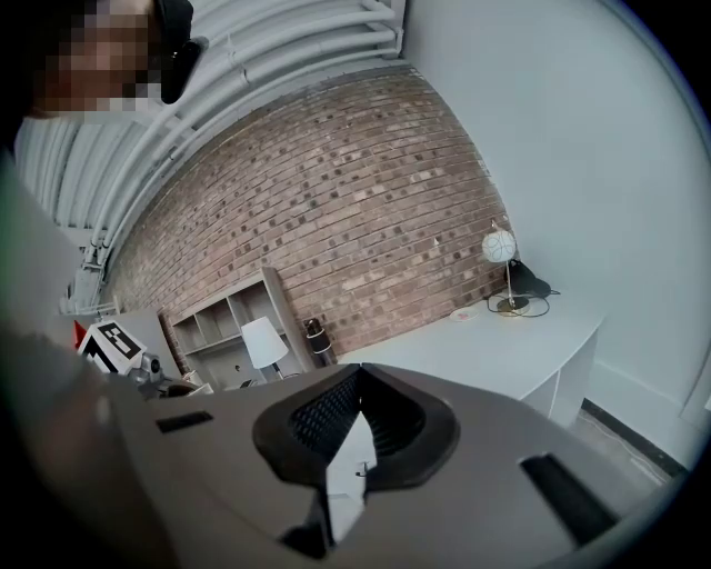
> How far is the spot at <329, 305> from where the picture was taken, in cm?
86.8
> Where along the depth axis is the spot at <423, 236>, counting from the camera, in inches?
32.6
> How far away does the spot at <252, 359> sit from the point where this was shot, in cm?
56.3
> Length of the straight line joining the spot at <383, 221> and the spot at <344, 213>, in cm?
20.3
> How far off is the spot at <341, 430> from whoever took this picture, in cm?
7.9
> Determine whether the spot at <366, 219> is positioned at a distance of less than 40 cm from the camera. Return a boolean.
False
